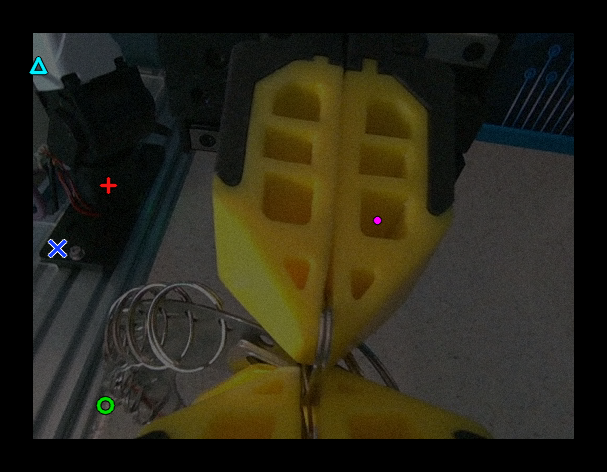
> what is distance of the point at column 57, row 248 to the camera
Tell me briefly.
The point at column 57, row 248 sits about 0.391 meters away.
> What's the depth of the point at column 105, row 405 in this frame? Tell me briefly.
0.311 meters, roughly.
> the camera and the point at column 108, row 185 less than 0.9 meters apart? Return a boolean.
true
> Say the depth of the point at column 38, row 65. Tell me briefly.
The depth is 0.325 meters.
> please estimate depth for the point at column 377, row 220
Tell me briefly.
0.091 meters or so.
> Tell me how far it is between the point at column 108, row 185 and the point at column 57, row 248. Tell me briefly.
It comes to 0.076 meters.
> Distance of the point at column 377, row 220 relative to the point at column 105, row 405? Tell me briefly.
roughly 0.306 meters
